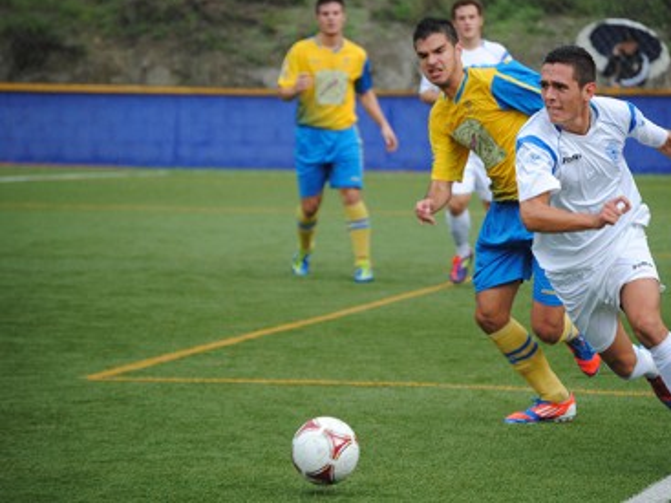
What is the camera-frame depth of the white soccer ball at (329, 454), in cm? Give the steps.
Opposite edges: (325, 416), (325, 485)
Real size parallel to the image plane ≈ 26.0 cm
Apparent size = 485 − 416 = 69 px
Focal length ≈ 3030 px
Depth = focal length × real size ÷ apparent size = 3030 × 26.0 ÷ 69 = 1141.7 cm
